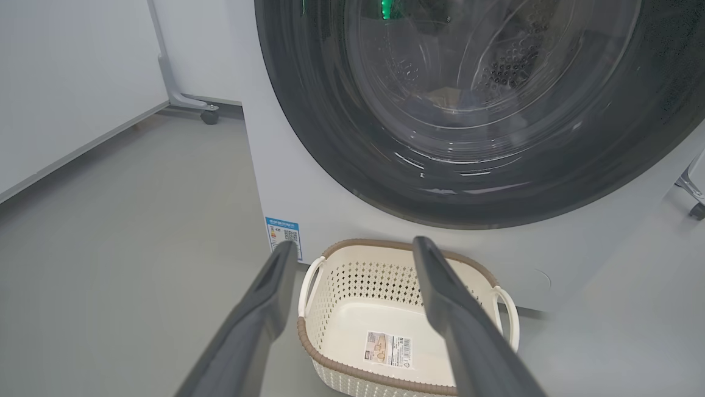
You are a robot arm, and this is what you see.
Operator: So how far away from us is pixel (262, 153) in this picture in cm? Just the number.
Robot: 46.5
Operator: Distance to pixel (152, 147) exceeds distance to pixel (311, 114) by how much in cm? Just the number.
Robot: 55.3
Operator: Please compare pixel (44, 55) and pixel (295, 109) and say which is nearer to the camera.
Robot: pixel (295, 109)
